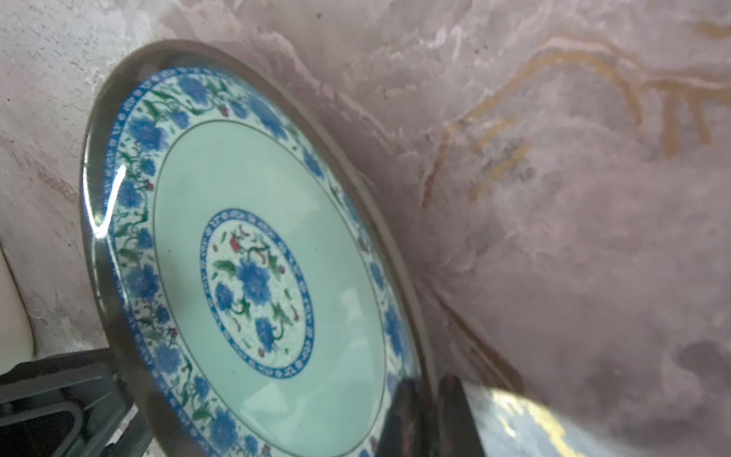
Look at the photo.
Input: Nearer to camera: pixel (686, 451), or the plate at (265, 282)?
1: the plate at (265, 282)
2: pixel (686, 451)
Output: 2
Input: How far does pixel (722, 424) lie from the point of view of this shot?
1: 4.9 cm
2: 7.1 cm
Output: 2
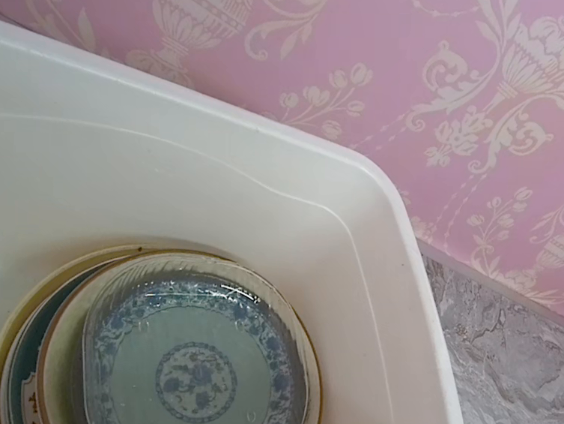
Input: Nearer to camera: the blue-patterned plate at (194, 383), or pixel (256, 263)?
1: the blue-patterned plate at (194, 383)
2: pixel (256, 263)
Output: 1
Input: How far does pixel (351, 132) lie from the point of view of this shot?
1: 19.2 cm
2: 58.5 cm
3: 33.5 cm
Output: 2
